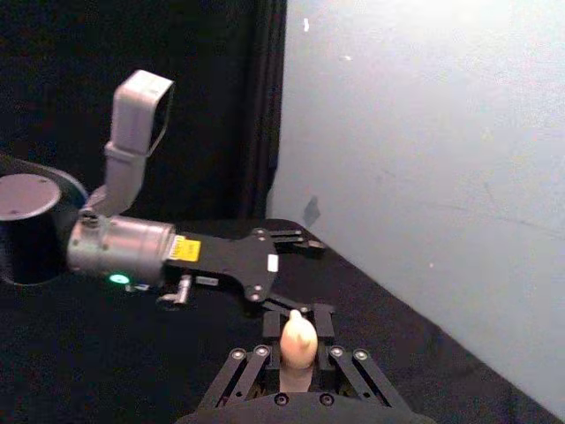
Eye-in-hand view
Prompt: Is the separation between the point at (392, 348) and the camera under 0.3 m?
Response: no

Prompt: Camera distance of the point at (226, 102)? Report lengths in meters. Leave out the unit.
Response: 0.865

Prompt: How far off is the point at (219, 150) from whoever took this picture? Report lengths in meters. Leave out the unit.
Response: 0.891

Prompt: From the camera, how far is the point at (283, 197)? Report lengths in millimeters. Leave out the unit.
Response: 914

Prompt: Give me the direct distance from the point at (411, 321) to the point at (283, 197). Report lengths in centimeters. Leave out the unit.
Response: 49.9

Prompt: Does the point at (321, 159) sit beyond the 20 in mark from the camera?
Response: yes

